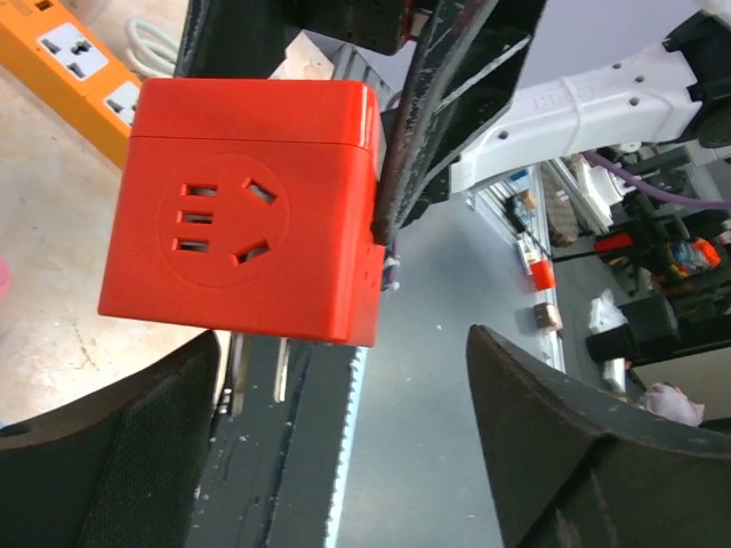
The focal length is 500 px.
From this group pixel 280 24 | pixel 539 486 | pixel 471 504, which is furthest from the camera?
pixel 471 504

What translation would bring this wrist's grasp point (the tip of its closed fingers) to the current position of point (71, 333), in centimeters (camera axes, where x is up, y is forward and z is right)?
(-1.7, 13.9, -17.1)

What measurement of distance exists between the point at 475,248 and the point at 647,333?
2996 mm

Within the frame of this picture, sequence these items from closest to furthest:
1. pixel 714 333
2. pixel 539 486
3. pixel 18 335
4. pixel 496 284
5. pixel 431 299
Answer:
pixel 539 486 → pixel 18 335 → pixel 431 299 → pixel 496 284 → pixel 714 333

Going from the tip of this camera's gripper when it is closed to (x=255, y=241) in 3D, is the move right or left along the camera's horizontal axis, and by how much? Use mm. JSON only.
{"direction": "left", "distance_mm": 18}

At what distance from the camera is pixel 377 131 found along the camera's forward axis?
0.118 meters

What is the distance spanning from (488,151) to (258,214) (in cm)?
32.6

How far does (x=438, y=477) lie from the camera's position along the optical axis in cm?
49.6

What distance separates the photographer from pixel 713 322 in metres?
3.336

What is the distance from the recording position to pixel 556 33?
0.618 metres

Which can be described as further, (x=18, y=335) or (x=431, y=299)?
(x=431, y=299)

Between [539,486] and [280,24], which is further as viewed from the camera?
[280,24]

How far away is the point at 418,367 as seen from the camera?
0.537m

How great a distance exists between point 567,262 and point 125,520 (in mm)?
3660

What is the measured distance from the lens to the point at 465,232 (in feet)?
2.471

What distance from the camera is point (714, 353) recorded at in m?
3.423

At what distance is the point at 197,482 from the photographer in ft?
0.398

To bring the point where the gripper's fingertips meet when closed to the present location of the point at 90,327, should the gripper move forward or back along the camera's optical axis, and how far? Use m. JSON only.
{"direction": "forward", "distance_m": 0.149}

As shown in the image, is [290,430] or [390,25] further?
[290,430]

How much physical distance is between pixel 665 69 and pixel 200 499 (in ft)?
1.521

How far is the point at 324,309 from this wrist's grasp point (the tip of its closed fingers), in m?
0.049

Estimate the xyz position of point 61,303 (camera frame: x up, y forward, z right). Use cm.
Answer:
(-1.8, 28.9, -18.4)

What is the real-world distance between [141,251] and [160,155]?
2.3cm

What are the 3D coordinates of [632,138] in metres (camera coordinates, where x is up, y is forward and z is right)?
(0.111, 0.412, 0.219)

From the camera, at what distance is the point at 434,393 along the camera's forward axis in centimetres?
54.2

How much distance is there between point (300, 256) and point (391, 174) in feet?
0.119

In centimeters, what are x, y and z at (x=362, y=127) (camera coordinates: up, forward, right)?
(3.3, 11.0, -0.1)
